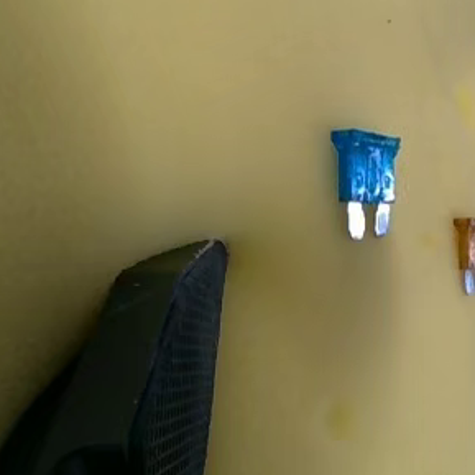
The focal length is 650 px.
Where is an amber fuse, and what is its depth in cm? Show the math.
Location: (472, 250)
Opposite edges: (473, 217), (473, 295)
Size in the image = 295 - 217 = 78 px
Actual size ~ 1.9 cm
Depth = focal length * actual size / size in the image = 650 * 1.9 / 78 = 15.8 cm
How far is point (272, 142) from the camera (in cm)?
10.6
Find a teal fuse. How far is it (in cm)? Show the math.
Location: (365, 176)
Opposite edges: (365, 130), (365, 232)
Size in the image = 232 - 130 = 102 px
Actual size ~ 1.9 cm
Depth = focal length * actual size / size in the image = 650 * 1.9 / 102 = 12.1 cm
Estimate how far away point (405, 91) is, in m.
0.148
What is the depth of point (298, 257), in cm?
10.6
